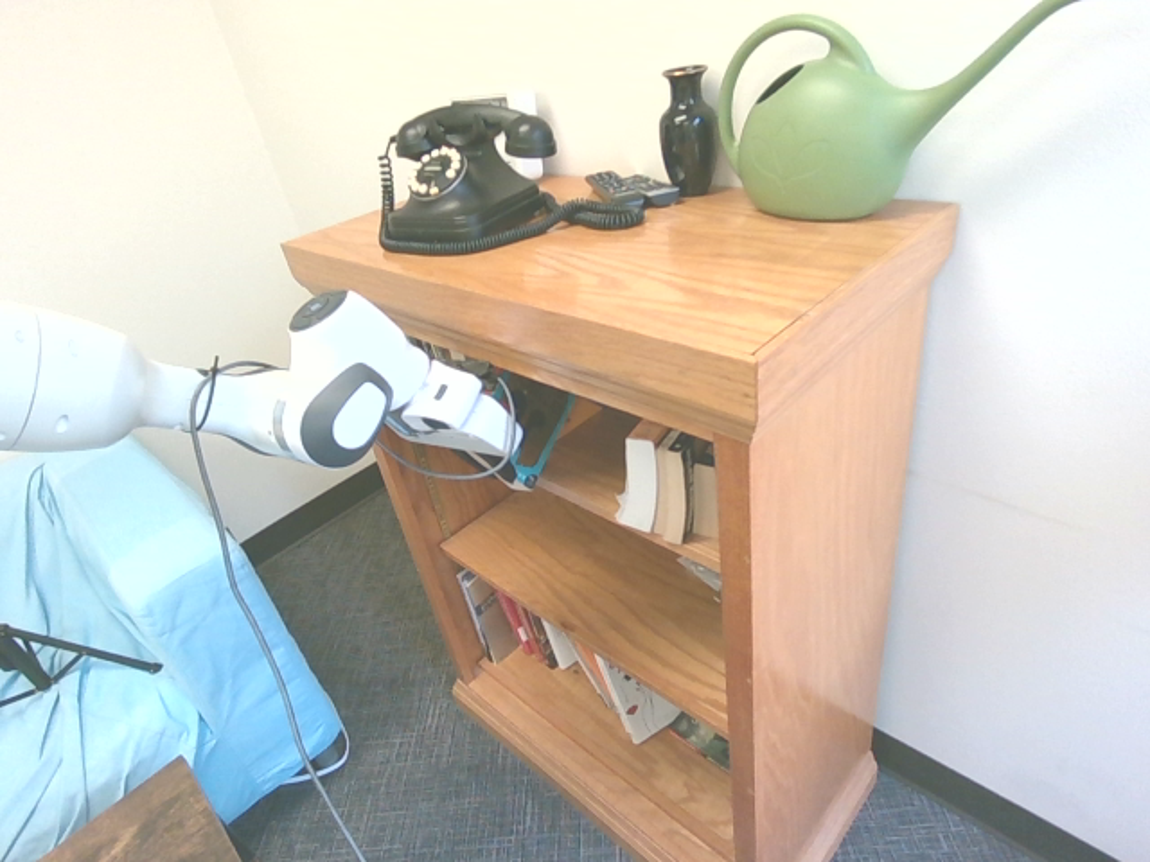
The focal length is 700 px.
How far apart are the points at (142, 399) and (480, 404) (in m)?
0.323
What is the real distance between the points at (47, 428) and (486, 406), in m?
0.392
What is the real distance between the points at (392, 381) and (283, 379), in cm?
11.0
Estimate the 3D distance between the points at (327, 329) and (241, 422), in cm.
14.9
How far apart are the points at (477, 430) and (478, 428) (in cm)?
0.3
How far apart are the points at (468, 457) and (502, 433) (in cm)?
13.3
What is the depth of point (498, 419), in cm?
78.1
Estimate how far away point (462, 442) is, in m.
0.833
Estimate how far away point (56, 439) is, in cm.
51.1
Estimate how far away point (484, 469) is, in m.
0.920
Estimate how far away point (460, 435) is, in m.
0.814
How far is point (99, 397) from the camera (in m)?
0.516
